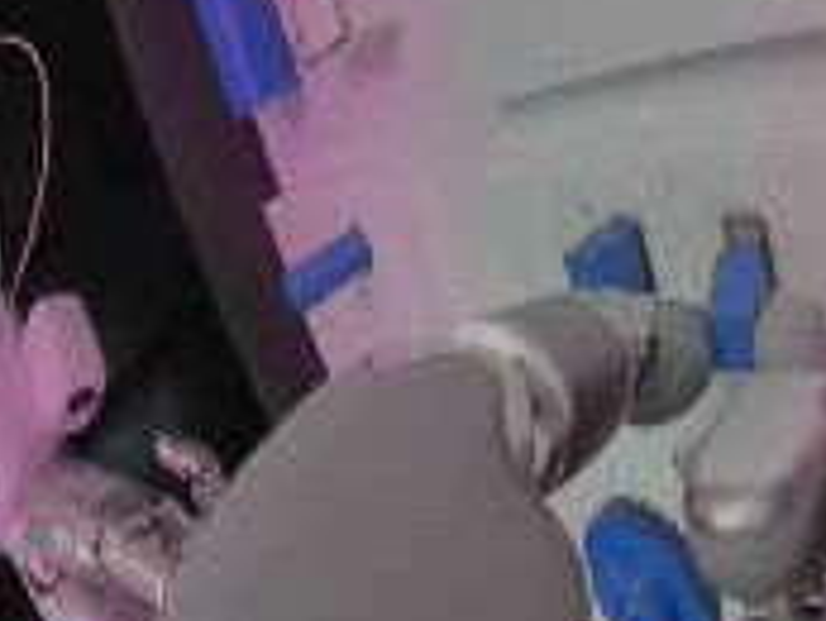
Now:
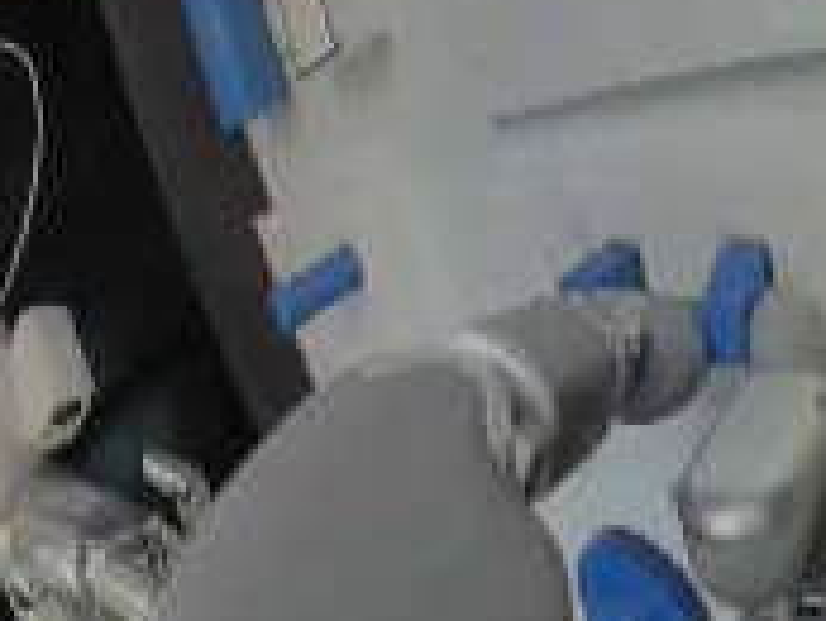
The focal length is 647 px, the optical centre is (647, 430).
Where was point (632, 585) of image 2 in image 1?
[638, 553]
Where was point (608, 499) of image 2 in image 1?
[614, 473]
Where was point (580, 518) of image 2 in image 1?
[586, 491]
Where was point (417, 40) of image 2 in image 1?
[424, 27]
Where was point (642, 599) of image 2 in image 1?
[648, 567]
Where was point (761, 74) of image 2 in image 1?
[756, 57]
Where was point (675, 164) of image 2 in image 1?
[675, 146]
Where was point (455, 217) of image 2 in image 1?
[463, 199]
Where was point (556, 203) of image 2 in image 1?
[560, 184]
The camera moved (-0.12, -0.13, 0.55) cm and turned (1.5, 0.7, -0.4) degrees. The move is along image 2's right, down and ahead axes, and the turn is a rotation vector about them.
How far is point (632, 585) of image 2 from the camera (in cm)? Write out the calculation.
In image 1: (638, 553)
Lens distortion: too large to triangulate
Estimated depth ≈ 21.0 cm
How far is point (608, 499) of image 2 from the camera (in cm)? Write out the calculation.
In image 1: (614, 473)
Lens distortion: too large to triangulate
Estimated depth ≈ 22.5 cm
